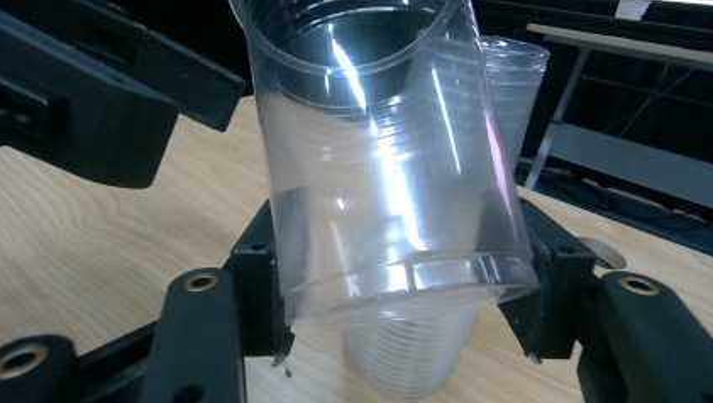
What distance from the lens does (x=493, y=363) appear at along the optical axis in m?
0.235

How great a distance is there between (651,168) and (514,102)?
5.433 feet

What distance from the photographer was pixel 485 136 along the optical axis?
2.94 inches

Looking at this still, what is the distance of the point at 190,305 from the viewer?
63mm

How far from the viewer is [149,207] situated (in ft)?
1.087

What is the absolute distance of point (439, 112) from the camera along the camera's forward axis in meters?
0.072

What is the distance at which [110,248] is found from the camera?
0.922ft

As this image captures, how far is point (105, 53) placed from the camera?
0.134 metres

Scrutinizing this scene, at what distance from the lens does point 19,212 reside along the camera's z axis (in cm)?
30.3

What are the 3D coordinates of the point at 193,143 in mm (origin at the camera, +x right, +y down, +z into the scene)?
(-201, -72, 454)

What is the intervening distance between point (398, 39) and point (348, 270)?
47mm

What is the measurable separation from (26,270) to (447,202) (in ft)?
1.020

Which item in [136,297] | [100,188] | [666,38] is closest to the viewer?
[136,297]

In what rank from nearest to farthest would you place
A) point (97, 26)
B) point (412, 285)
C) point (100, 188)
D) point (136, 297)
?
1. point (412, 285)
2. point (97, 26)
3. point (136, 297)
4. point (100, 188)

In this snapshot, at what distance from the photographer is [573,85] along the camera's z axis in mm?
1418

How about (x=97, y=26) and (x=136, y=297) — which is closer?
(x=97, y=26)

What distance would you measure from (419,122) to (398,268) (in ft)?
0.092

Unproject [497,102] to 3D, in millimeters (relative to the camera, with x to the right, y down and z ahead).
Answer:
(51, -36, 132)

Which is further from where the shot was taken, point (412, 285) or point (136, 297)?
point (136, 297)

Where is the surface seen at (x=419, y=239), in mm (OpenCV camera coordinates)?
(11, 7, 66)

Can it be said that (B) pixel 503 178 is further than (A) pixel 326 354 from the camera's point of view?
No

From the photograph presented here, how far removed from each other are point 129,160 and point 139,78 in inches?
3.11

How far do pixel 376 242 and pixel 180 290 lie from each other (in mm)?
37
